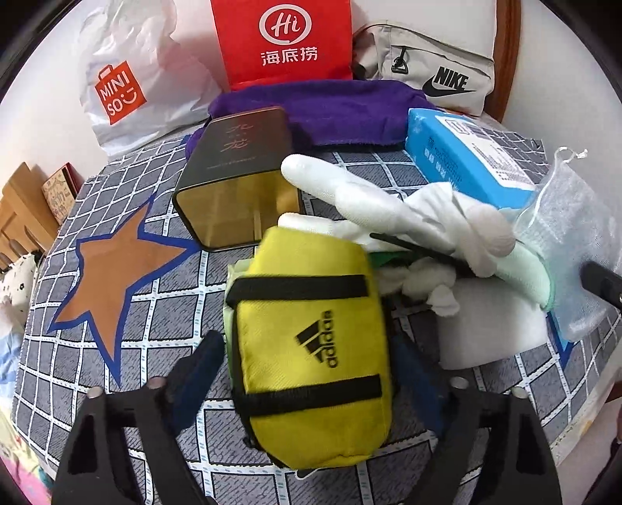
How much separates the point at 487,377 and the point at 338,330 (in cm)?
11.5

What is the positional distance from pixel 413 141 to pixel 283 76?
10.80 inches

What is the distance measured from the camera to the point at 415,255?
0.119 m

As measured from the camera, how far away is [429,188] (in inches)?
3.92

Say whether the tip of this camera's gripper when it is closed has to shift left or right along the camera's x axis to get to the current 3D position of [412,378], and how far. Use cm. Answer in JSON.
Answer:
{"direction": "right", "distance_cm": 4.1}

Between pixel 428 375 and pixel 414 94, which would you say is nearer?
pixel 428 375

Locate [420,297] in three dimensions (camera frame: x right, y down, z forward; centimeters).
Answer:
(6.0, 1.5, 11.5)

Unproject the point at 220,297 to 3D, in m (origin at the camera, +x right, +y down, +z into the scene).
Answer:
(-0.057, 0.018, 0.150)

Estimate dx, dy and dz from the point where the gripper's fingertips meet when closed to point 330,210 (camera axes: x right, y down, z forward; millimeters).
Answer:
(19, -82, 56)

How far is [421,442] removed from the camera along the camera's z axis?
9.5 centimetres

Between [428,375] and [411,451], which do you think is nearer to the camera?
[428,375]

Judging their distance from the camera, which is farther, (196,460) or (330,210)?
(330,210)

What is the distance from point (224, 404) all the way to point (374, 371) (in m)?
0.084

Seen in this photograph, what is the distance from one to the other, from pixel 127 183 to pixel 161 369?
0.270 metres

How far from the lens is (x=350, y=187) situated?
10.3 cm

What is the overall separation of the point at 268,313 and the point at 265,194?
77 mm

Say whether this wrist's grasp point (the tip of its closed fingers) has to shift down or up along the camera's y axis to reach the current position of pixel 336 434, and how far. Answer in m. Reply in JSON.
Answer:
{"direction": "down", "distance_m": 0.029}

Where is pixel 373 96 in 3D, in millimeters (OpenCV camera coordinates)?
(116, -303, 326)

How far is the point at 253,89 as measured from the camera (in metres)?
0.311

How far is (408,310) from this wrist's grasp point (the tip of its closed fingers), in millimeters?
64

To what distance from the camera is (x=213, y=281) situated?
6.17 inches

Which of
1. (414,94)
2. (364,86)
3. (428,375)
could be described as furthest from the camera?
(364,86)

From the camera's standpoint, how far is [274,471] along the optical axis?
90 mm

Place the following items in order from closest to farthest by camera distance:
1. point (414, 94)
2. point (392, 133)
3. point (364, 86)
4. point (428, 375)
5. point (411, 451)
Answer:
point (428, 375) < point (411, 451) < point (392, 133) < point (414, 94) < point (364, 86)

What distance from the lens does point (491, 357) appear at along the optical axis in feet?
0.298

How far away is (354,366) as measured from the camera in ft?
0.280

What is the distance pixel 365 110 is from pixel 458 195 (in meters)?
0.274
